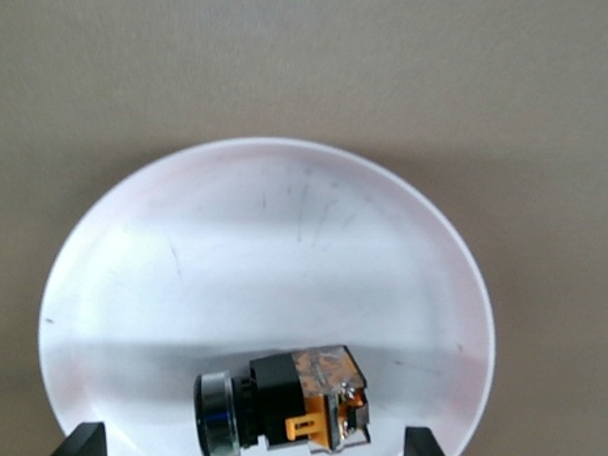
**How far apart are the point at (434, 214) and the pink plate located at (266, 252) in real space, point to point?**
around 6.9 centimeters

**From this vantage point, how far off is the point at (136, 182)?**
around 18.7 centimeters

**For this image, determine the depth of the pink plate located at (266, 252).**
around 21.1 centimeters

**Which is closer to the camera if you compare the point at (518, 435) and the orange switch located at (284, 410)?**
the orange switch located at (284, 410)

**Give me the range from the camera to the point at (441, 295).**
around 21.2 centimeters

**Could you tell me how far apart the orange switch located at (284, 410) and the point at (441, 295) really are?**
around 8.0 centimeters

